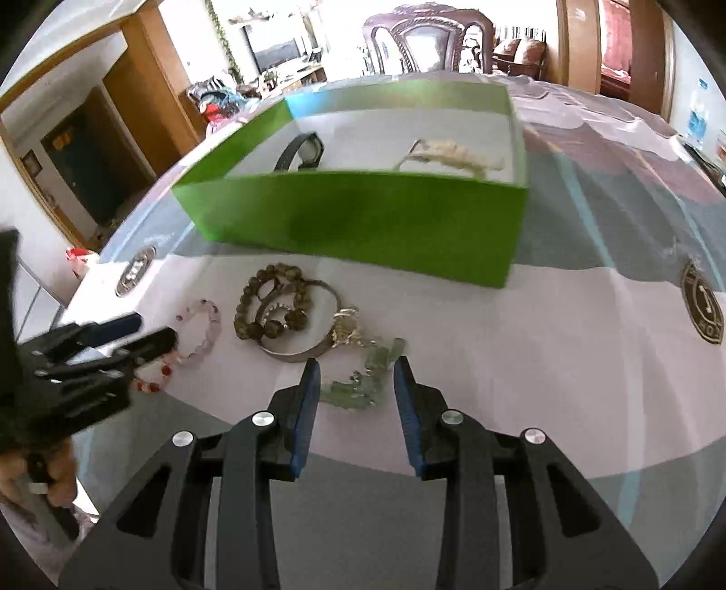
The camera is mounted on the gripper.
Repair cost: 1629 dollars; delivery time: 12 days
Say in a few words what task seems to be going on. Sorting jewellery into a box
What distance is there between the green box at [363, 223] and the black-strapped watch at [304, 152] (cm)? Format: JSON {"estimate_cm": 16.7}
In three-dimensional space, how far apart are the spot at [266, 125] and the spot at [420, 233] (cm)? Format: JSON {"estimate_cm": 26.5}
Find the depth of the spot at [188, 439]. (in cm) Format: JSON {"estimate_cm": 6.2}
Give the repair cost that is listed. 1629 dollars
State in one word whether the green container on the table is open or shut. Open
Distance of the spot at [531, 470] from the lens (cm)? Format: JSON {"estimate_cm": 5.1}
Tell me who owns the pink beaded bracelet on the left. I can't tell who owns the pink beaded bracelet from the photo.
